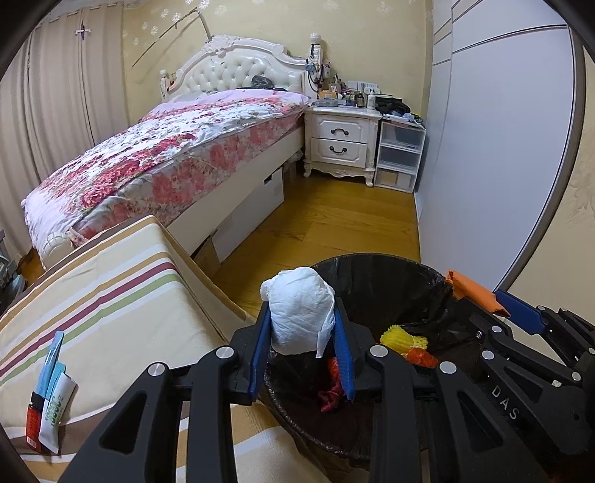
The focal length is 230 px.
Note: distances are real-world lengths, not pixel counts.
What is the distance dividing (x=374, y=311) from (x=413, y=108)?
1846 millimetres

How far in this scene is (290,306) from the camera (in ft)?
0.331

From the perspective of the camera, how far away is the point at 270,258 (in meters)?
1.116

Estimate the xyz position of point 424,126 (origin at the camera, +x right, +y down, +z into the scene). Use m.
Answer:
(0.928, -0.864, 1.377)

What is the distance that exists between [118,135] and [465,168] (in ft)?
7.275

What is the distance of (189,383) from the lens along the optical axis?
6.3 cm

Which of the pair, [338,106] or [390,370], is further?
[338,106]

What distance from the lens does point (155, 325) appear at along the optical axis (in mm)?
162

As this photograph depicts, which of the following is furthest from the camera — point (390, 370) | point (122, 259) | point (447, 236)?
point (447, 236)

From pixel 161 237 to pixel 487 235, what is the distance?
644 mm

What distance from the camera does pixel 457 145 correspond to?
689 mm

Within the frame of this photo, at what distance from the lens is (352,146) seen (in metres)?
1.487

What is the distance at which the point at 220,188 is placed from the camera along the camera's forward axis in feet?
2.893

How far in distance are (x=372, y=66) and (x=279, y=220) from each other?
1463 millimetres

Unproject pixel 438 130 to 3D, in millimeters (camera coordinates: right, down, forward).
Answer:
(771, -626, 1007)

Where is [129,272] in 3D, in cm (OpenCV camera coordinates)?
(-18.8, 3.2, 20.7)

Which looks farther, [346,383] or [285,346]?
[285,346]

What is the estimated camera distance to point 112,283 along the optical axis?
19.5 cm

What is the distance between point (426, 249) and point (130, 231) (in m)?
1.122

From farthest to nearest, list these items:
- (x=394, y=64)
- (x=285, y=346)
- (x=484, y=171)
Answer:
(x=394, y=64) → (x=484, y=171) → (x=285, y=346)

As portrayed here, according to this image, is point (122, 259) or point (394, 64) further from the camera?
point (394, 64)

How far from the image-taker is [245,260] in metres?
1.106

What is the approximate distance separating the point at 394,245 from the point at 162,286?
1.156 m
